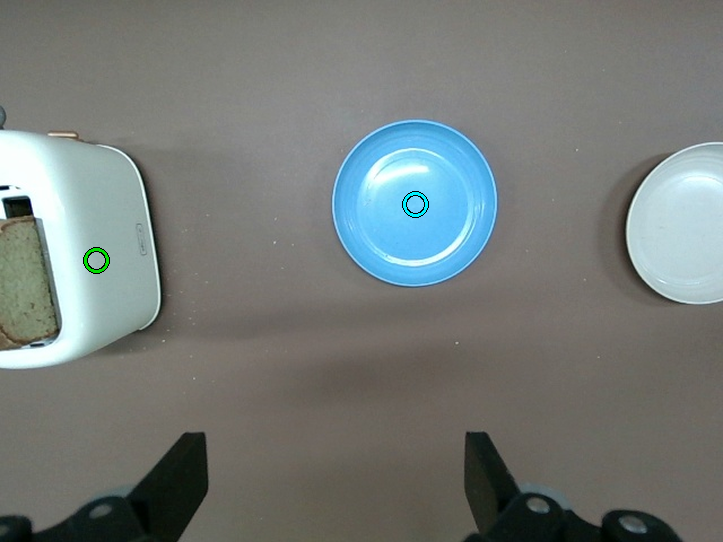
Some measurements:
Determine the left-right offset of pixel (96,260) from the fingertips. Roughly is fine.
left: 0.25 metres
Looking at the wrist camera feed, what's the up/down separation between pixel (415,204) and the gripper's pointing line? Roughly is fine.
up: 0.12 metres
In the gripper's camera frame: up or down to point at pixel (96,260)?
up
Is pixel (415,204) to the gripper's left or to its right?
right
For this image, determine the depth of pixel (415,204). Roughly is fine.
approx. 0.54 metres
